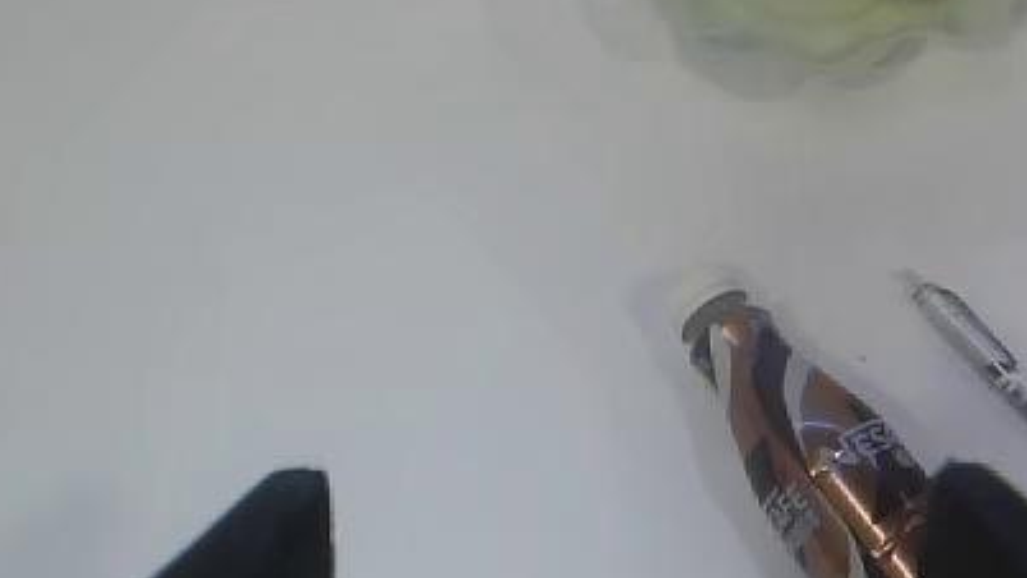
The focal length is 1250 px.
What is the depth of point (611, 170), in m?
0.584
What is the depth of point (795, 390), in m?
0.477
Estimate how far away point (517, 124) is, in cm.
59.9
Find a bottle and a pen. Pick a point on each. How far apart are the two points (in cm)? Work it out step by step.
Bottle: pixel (841, 489), depth: about 45.0 cm
Pen: pixel (949, 315), depth: about 53.1 cm
Offset across the image: about 8.3 cm
Depth offset = 53.1 - 45.0 = 8.1 cm
Distance = sqrt(offset across the image^2 + depth offset^2) = sqrt(8.3^2 + 8.1^2) = 11.6 cm
